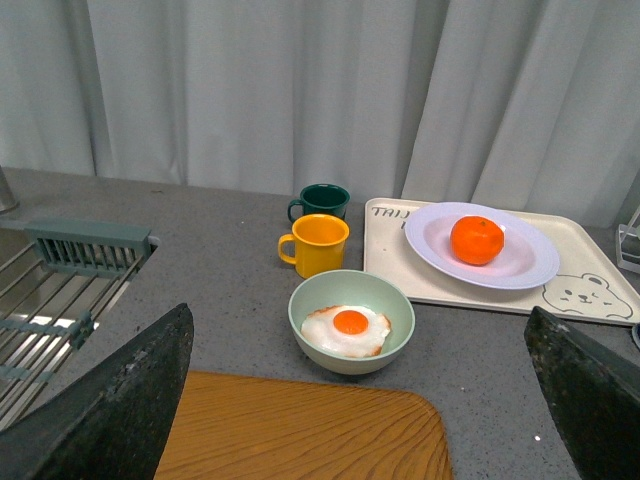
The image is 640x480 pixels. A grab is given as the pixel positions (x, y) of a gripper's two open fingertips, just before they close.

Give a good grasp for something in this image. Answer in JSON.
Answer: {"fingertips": [[446, 234], [506, 249]]}

